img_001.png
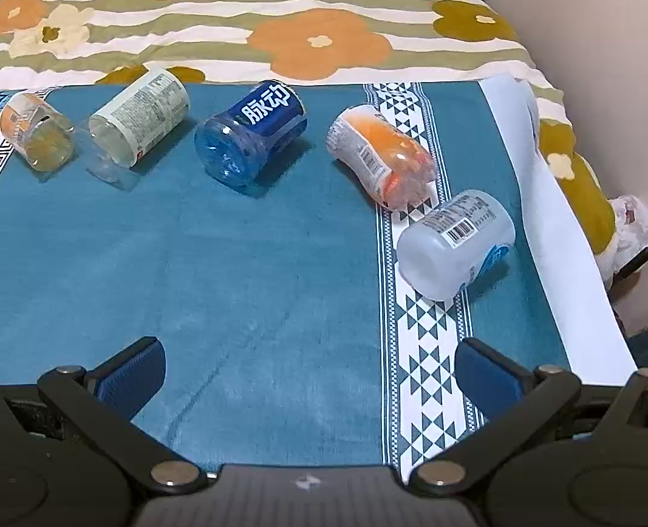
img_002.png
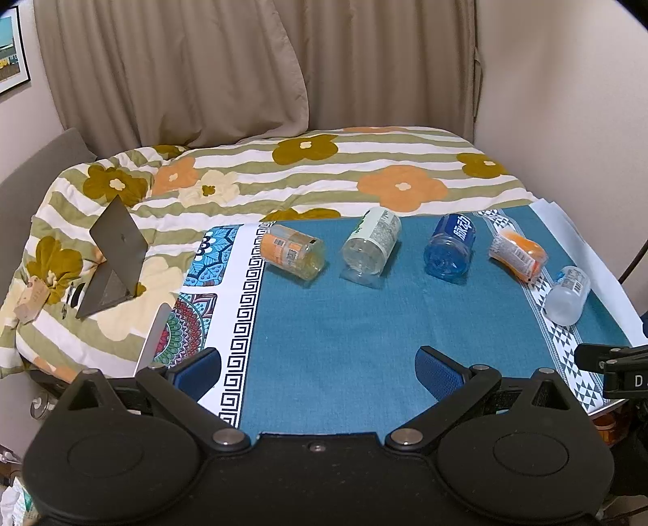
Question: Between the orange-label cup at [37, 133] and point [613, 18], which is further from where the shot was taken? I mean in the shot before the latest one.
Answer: Point [613, 18]

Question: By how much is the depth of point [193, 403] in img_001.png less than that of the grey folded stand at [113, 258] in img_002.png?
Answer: 343 mm

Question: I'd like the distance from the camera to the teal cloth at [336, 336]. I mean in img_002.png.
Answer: 365 mm

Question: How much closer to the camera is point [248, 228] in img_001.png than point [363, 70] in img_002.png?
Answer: 827 mm

